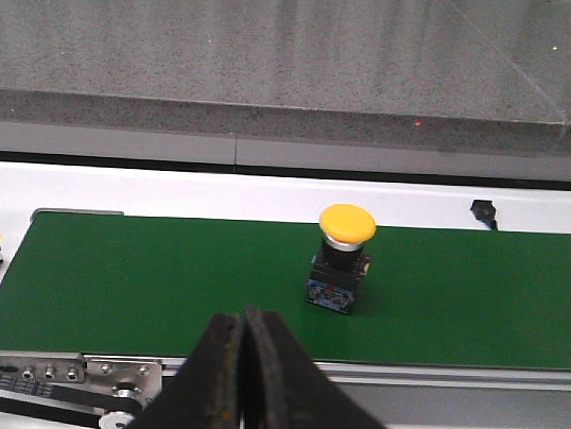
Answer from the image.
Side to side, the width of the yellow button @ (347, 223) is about 0.04 m.
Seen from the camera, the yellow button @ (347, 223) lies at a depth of 0.34 m.
